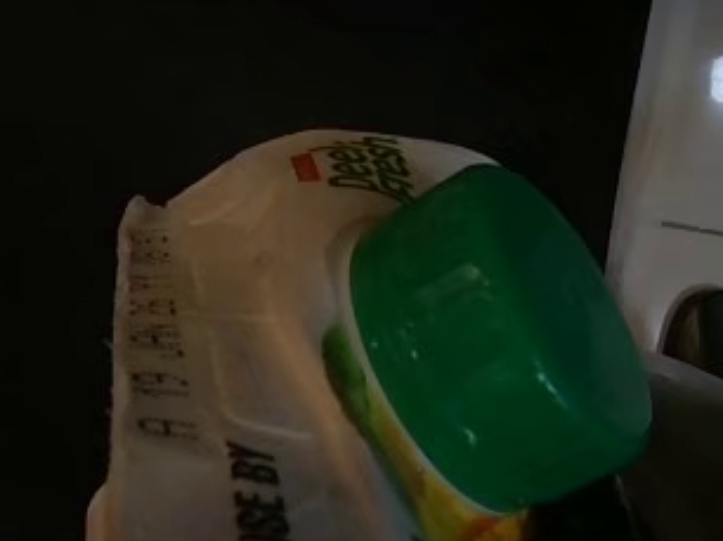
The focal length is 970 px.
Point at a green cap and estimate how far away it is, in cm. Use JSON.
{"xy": [487, 320], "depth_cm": 6.7}
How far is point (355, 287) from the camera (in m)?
0.077
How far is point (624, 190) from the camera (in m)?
0.589
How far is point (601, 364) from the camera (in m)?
0.071
